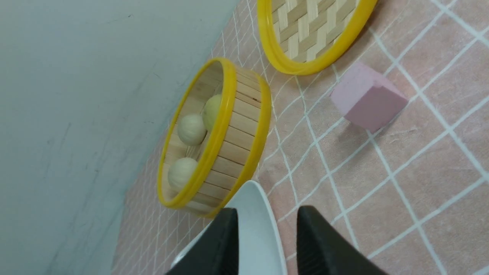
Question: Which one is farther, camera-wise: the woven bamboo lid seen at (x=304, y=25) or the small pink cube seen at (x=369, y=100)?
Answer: The woven bamboo lid is deeper.

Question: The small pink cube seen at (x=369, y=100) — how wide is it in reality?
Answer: 4.8 centimeters

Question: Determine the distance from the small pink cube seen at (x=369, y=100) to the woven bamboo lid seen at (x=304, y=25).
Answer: Best guess: 19.8 centimeters.

